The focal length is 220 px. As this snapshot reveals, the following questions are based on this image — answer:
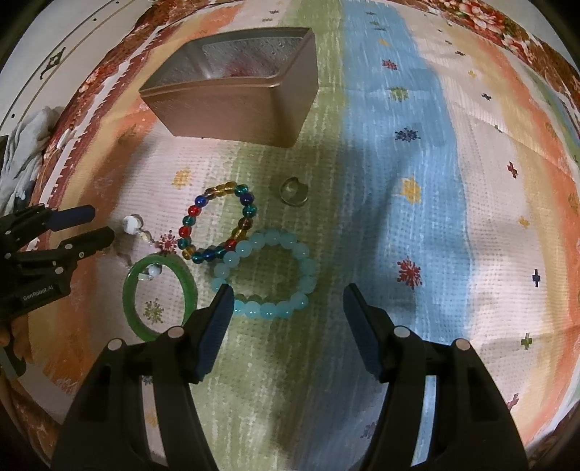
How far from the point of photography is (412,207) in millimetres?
142

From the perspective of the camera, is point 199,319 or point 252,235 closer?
point 199,319

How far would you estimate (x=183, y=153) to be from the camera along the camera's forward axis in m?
0.19

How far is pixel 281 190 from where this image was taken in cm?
16.5

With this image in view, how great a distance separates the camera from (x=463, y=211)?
0.456 feet

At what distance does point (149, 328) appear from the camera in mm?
148

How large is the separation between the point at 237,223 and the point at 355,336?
0.12 metres

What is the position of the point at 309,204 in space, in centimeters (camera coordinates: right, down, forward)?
(1.4, -2.2, 15.9)

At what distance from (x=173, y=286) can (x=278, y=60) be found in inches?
9.12

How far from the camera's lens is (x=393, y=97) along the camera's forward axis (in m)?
0.17

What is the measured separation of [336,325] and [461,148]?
19.2cm

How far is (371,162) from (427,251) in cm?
8.1

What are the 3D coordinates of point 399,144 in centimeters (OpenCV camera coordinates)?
(9.1, -7.5, 15.9)

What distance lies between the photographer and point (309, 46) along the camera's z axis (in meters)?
0.13

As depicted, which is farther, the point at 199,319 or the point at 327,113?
the point at 327,113

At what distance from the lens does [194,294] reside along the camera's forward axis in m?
0.15

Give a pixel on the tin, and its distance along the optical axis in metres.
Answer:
(232, 105), 0.138 metres

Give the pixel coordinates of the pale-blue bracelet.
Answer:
[268,275]

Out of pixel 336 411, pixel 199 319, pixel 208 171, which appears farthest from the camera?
pixel 208 171

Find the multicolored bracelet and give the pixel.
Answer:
[218,225]
